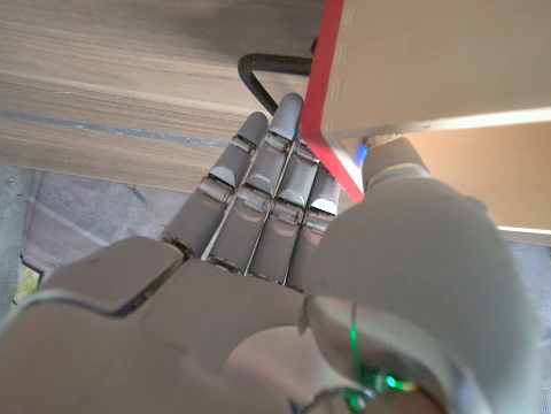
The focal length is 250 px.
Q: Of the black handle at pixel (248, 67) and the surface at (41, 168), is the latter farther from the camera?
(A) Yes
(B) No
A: (A) Yes
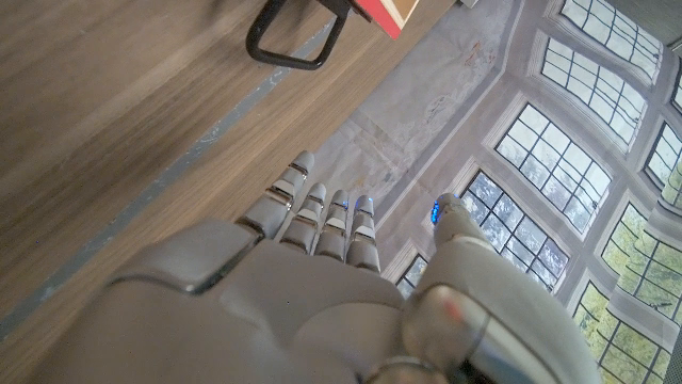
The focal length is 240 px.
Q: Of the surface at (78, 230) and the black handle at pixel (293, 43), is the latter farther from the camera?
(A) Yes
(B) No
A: (A) Yes
